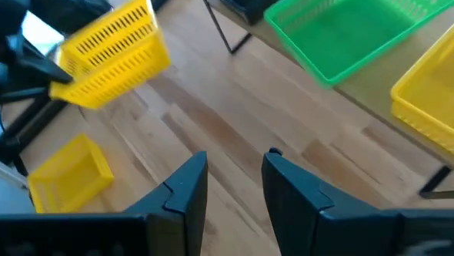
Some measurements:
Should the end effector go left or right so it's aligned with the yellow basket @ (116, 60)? That's left.
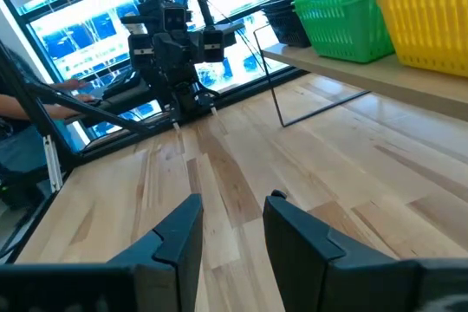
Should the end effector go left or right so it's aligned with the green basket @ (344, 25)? That's right.
